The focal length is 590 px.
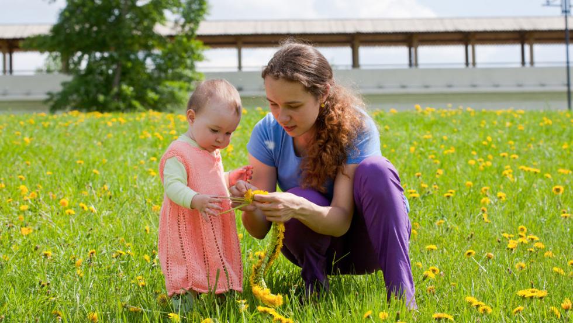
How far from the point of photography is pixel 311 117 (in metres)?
2.19

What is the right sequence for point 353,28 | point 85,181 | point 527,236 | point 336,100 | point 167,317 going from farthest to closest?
1. point 353,28
2. point 85,181
3. point 527,236
4. point 336,100
5. point 167,317

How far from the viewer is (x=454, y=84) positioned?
19.3 metres

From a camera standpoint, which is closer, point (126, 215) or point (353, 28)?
point (126, 215)

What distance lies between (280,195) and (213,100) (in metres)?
0.40

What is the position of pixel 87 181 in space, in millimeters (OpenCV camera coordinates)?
(-1289, 131, 3859)

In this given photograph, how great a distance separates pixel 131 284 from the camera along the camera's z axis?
2.26 metres

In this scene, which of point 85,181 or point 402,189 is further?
point 85,181

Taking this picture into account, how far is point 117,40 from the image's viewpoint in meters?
18.0

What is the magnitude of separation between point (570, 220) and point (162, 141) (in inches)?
142

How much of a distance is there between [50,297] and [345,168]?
3.80 ft

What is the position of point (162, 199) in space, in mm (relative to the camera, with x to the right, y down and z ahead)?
(-739, 224, 3533)

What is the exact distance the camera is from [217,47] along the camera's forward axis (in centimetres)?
2075

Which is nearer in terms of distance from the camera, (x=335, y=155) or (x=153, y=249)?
(x=335, y=155)

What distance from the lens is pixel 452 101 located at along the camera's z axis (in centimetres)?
1956

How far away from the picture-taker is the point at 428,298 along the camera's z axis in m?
2.05

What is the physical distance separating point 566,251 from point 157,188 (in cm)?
239

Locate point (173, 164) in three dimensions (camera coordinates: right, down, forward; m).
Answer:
(-0.39, 0.01, 2.06)

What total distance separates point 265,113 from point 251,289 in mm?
5522

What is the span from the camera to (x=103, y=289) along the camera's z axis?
2166mm

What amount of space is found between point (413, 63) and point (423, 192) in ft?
55.8

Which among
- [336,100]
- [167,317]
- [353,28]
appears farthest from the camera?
[353,28]

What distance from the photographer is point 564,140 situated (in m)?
6.29
